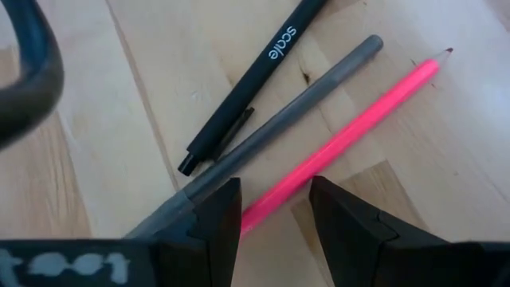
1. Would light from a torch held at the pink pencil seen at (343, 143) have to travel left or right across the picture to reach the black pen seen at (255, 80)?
Left
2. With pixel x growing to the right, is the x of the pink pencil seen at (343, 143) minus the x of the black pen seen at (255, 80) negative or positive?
Positive
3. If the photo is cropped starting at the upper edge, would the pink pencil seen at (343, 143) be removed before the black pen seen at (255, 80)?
No
